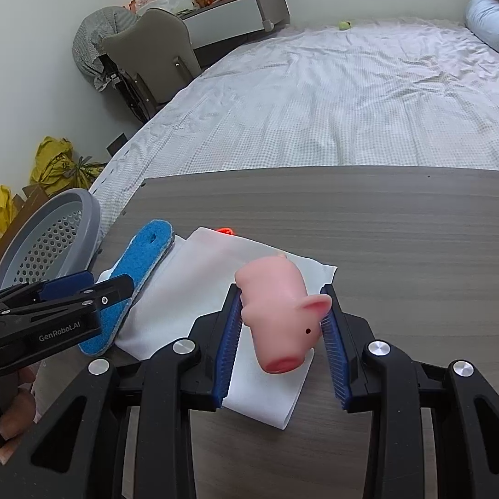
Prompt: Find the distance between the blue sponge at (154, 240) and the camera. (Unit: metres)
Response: Looks like 0.239 metres.

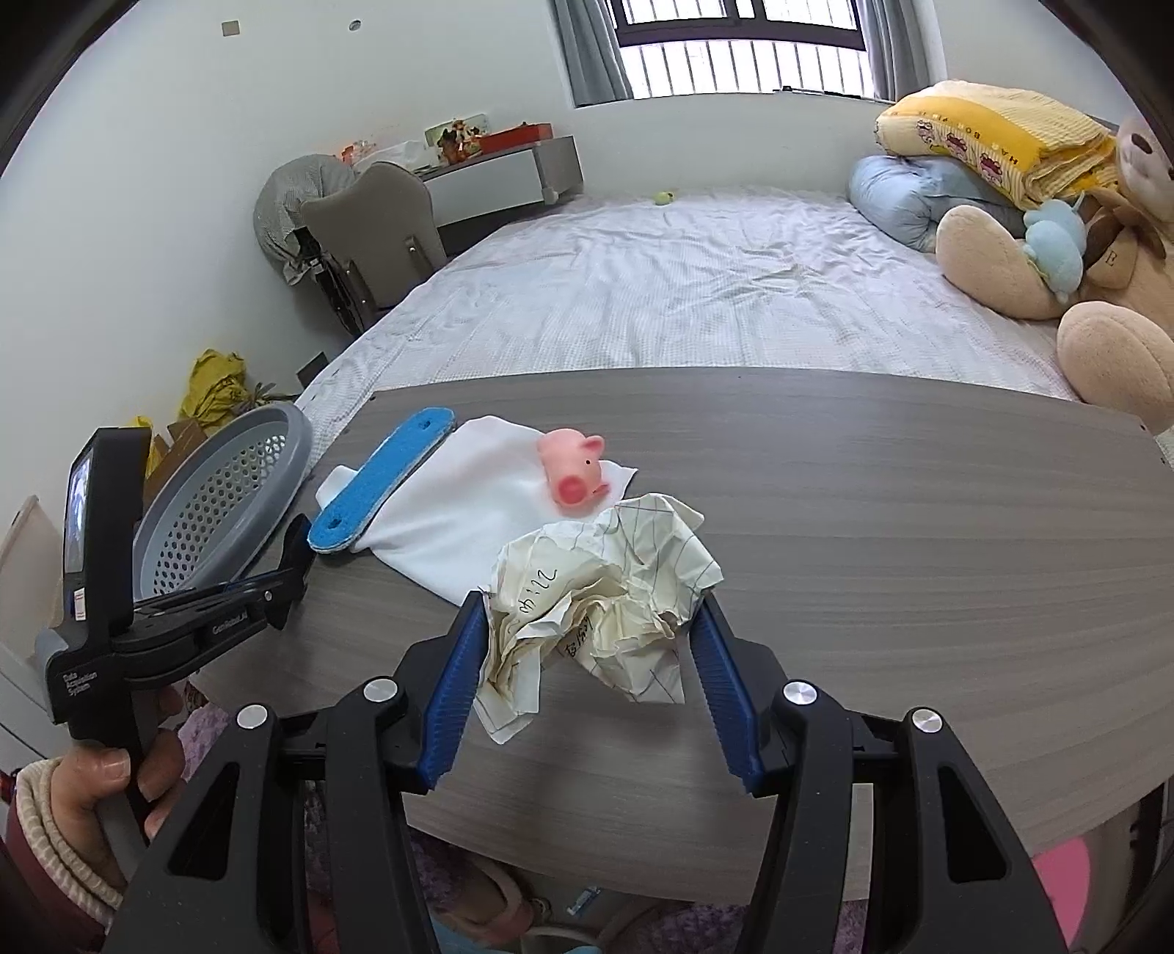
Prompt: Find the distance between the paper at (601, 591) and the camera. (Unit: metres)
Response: Looks like 0.117 metres.

